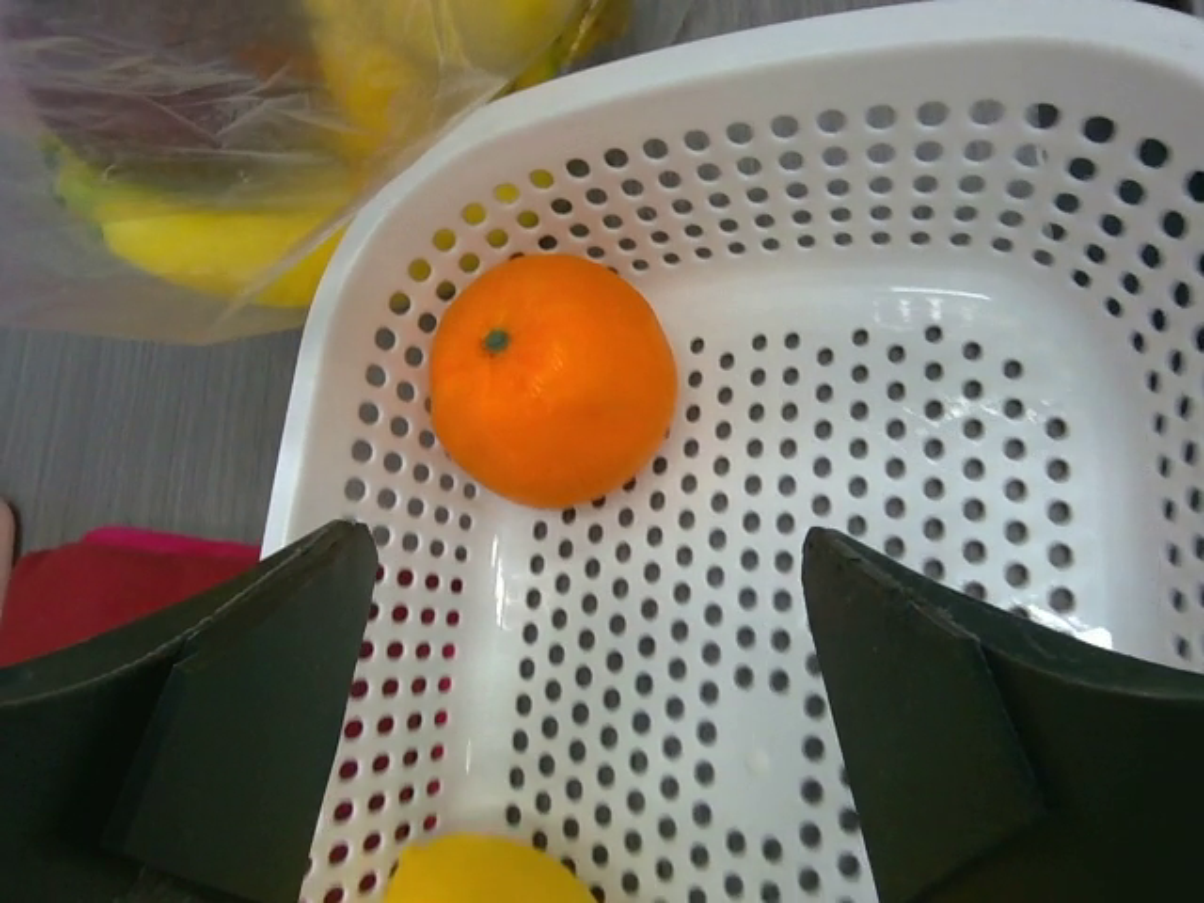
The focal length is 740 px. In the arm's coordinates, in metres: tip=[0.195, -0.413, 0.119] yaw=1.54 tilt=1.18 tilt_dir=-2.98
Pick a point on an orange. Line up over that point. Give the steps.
Orange: at (554, 375)
Spot straight below the gripper: (713, 584)
Offset right in the picture ~ -0.023 m
Offset up in the picture ~ 0.049 m
Picture right, in the arm's axes = (cos(yaw), sin(yaw)) = (cos(1.54), sin(1.54)) = (0.031, 1.000)
Picture up, in the arm's axes = (-sin(yaw), cos(yaw)) = (-1.000, 0.031)
Move = offset right * picture right + offset up * picture up = -0.023 * (0.031, 1.000) + 0.049 * (-1.000, 0.031) = (-0.050, -0.021) m
New position = tip + move = (0.195, -0.413) + (-0.050, -0.021) = (0.145, -0.434) m
Length of the move = sqrt((-0.050)**2 + (-0.021)**2) = 0.054 m
Lined up already (within 0.02 m)? 0.054 >= 0.02, so no
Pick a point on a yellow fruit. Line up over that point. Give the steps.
Yellow fruit: at (458, 866)
Spot straight below the gripper: (713, 584)
Offset right in the picture ~ -0.064 m
Offset up in the picture ~ -0.078 m
Picture right, in the arm's axes = (cos(yaw), sin(yaw)) = (cos(1.54), sin(1.54)) = (0.031, 1.000)
Picture up, in the arm's axes = (-sin(yaw), cos(yaw)) = (-1.000, 0.031)
Move = offset right * picture right + offset up * picture up = -0.064 * (0.031, 1.000) + (-0.078) * (-1.000, 0.031) = (0.076, -0.066) m
New position = tip + move = (0.195, -0.413) + (0.076, -0.066) = (0.271, -0.479) m
Length of the move = sqrt(0.076**2 + (-0.066)**2) = 0.101 m
Lined up already (within 0.02 m)? 0.101 >= 0.02, so no
